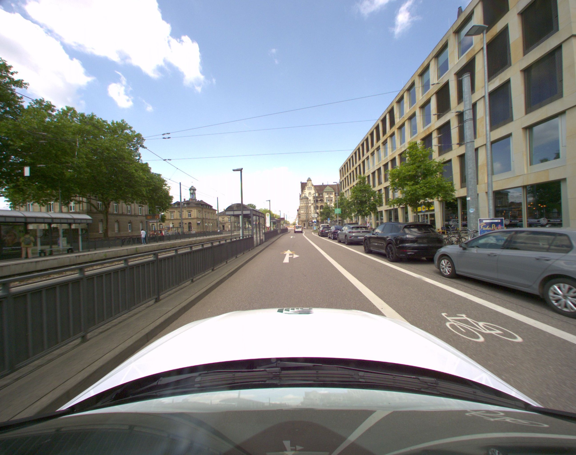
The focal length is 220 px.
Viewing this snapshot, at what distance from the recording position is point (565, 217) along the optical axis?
12.3 m

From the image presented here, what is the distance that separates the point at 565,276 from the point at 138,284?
715 cm

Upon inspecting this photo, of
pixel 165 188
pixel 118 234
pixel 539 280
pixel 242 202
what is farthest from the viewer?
pixel 118 234

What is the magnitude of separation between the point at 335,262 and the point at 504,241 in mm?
5203

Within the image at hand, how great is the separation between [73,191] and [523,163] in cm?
3786

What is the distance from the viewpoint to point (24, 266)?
10.6 m

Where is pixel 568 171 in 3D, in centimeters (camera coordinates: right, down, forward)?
(1516, -295, 1182)

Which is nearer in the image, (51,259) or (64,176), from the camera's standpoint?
(51,259)

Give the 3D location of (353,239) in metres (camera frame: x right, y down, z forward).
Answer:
(4.61, 1.00, 16.26)

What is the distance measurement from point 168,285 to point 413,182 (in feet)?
52.6

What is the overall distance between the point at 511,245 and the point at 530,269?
2.08 feet

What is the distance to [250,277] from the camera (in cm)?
659

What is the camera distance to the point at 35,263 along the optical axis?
11.1 metres

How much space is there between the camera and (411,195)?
543 inches

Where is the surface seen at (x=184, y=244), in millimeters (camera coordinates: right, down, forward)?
(-13036, 2185, 26116)

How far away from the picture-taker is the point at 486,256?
495 cm

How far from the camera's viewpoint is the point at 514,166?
1499 centimetres

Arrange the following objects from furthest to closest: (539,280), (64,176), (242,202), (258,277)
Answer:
1. (64,176)
2. (242,202)
3. (258,277)
4. (539,280)

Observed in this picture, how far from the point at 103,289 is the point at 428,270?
27.2 ft

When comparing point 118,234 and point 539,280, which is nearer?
point 539,280

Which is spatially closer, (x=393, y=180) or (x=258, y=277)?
(x=258, y=277)

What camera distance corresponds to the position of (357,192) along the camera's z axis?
26823 millimetres

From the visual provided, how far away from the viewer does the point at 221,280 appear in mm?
5927
